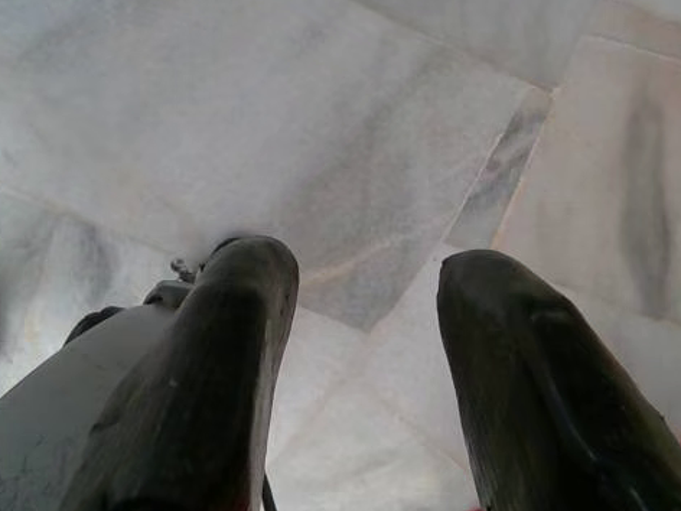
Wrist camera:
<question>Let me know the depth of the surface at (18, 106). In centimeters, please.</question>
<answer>59.9 centimeters from the camera.</answer>
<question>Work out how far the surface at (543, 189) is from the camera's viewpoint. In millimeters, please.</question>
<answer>Maybe 668 millimeters.</answer>
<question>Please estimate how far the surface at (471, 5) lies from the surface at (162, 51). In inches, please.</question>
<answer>13.4 inches or so.</answer>
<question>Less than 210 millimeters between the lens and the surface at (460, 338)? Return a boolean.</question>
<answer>true</answer>
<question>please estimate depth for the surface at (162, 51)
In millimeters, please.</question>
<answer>Close to 605 millimeters.</answer>
